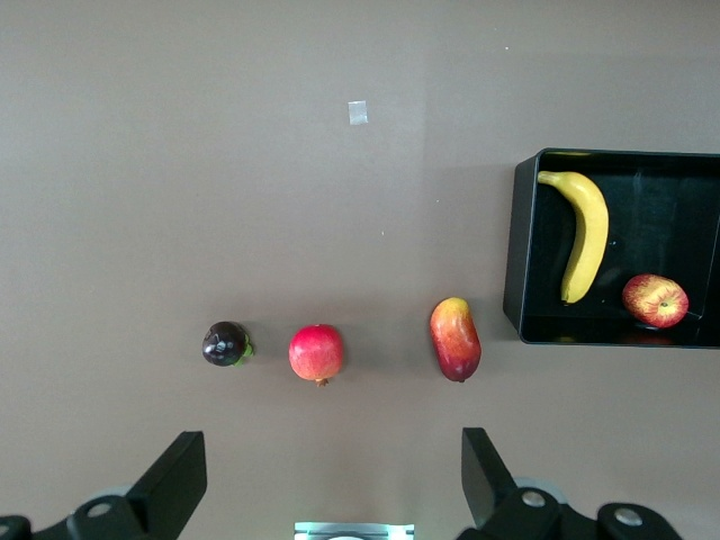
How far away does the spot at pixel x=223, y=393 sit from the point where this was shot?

The spot at pixel x=223, y=393 sits 672 mm from the camera.

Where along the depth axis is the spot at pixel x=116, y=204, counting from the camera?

Looking through the camera, the spot at pixel x=116, y=204 is about 616 mm away.

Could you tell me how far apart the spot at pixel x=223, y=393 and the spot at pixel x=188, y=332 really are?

Measured in 3D, the distance from the spot at pixel x=223, y=393 to the spot at pixel x=188, y=332 is 109 mm.

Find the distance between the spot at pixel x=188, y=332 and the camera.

The z-distance from the camera to the spot at pixel x=188, y=332 is 653 mm.

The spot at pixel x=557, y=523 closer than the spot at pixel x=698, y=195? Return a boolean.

True

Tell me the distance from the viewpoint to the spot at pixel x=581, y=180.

The spot at pixel x=581, y=180 appears at a camera distance of 580 mm.

